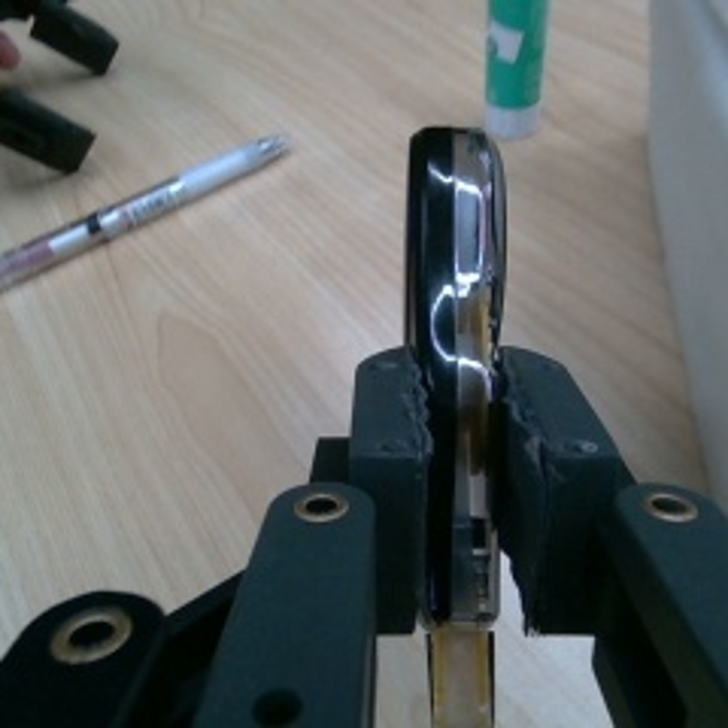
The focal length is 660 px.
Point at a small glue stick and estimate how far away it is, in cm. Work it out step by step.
Pixel: (523, 43)
Opposite edges: (485, 67), (540, 70)
Apparent size = √((540 - 485)² + (70 - 67)²) = 55 px
Actual size ≈ 2.3 cm
Depth = focal length · actual size / apparent size = 660 · 2.3 / 55 = 27.6 cm
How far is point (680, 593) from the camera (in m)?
0.058
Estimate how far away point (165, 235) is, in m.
0.272
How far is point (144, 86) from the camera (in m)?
0.357
